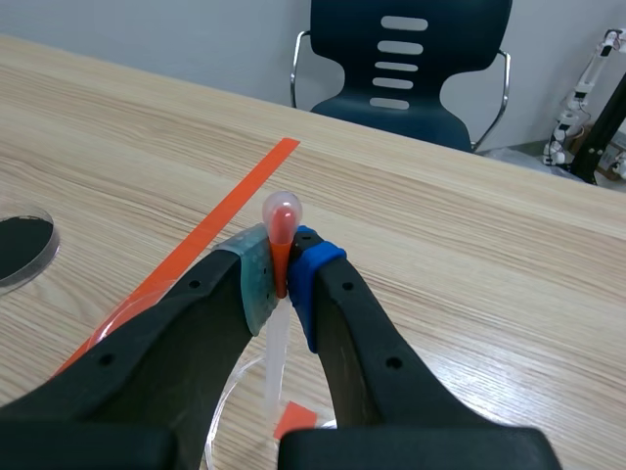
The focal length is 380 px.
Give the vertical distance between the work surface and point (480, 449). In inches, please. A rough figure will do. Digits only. 7
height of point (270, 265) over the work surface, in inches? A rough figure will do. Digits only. 5
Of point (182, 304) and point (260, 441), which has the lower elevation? point (260, 441)
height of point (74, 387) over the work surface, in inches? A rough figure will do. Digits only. 7
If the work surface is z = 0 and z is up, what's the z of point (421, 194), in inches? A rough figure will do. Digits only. 0
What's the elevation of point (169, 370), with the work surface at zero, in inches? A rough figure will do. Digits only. 6
